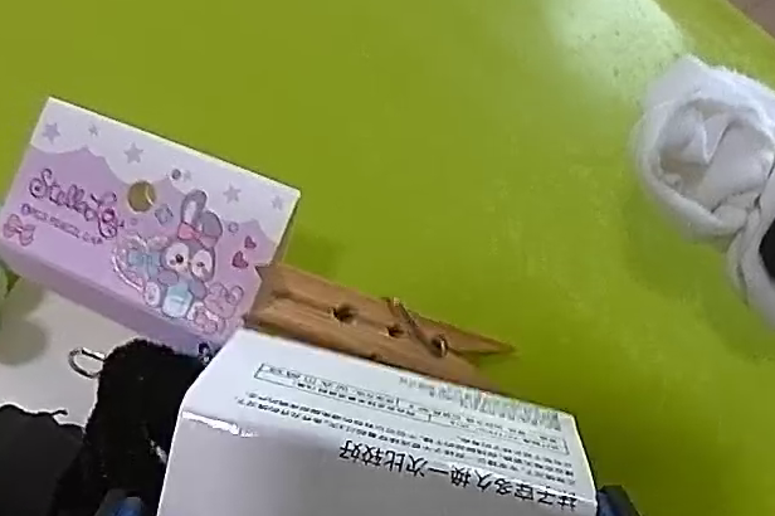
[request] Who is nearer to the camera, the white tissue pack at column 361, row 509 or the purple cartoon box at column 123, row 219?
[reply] The white tissue pack
